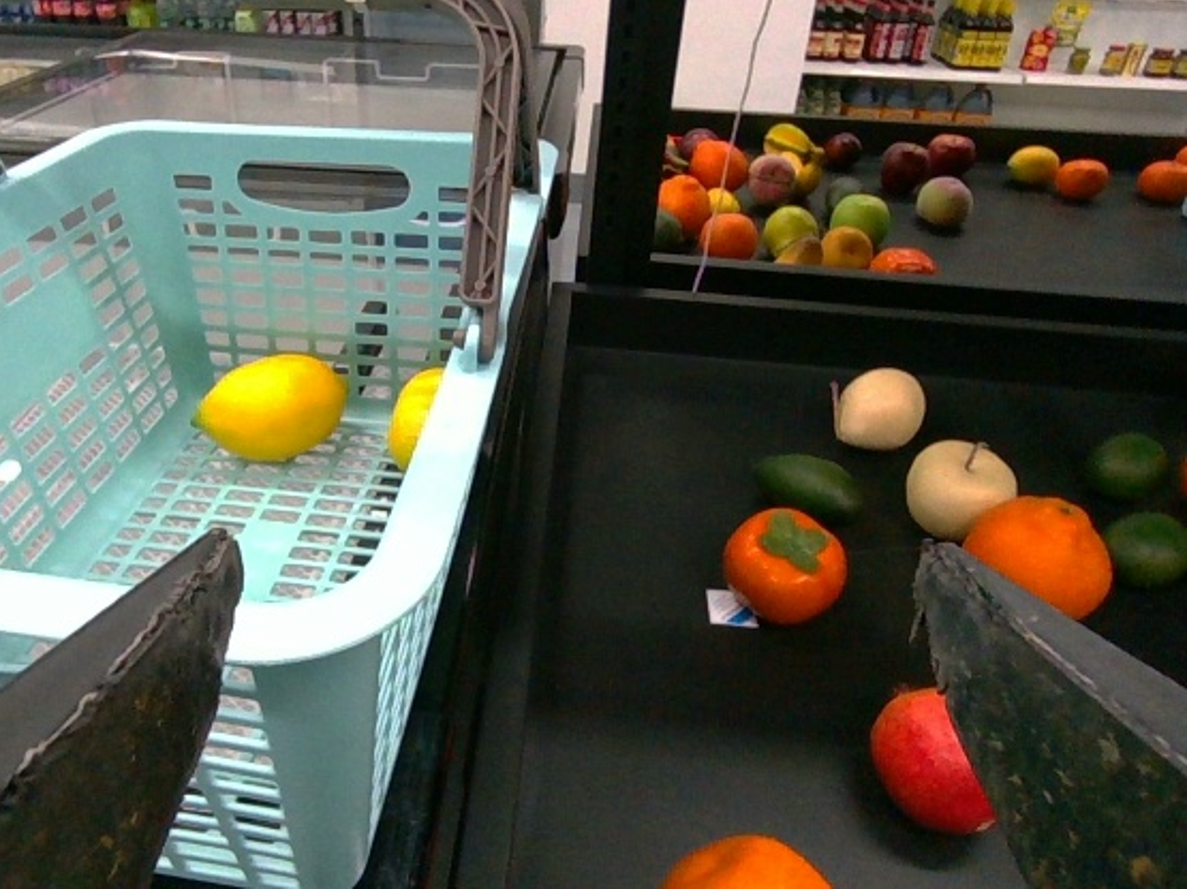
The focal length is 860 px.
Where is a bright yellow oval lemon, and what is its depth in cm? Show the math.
Pixel: (272, 407)
Opposite edges: (235, 453), (315, 359)
Size in the image = √((315 − 235)² + (453 − 359)²) = 123 px
Real size ≈ 7.3 cm
Distance = focal length × real size / size in the image = 860 × 7.3 / 123 = 51.0 cm
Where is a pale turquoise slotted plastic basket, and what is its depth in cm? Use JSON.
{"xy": [73, 291], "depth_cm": 46.6}
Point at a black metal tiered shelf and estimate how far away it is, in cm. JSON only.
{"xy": [674, 716], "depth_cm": 56.7}
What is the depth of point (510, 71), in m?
0.275
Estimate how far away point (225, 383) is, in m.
0.504
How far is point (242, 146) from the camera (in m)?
0.503
